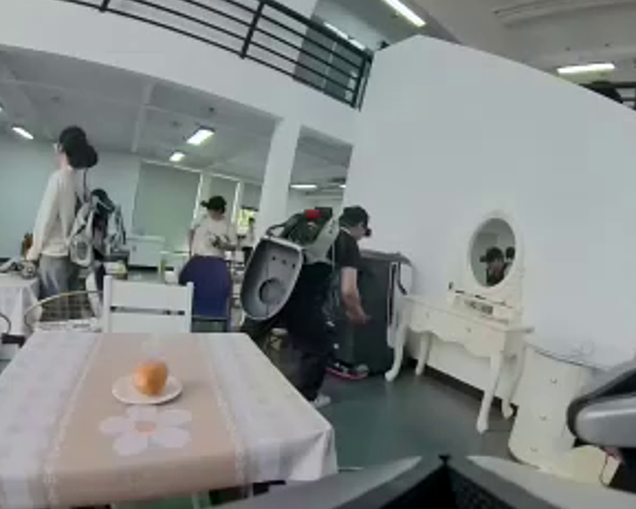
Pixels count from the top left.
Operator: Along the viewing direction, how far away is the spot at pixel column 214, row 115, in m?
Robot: about 4.75 meters
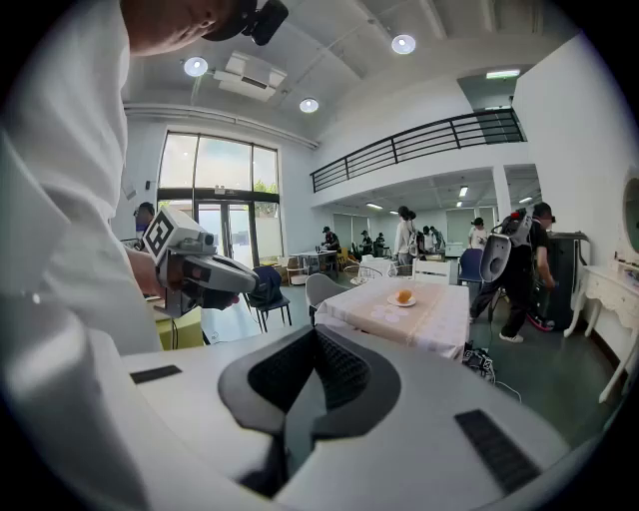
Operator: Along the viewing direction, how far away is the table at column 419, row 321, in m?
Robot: about 0.54 meters
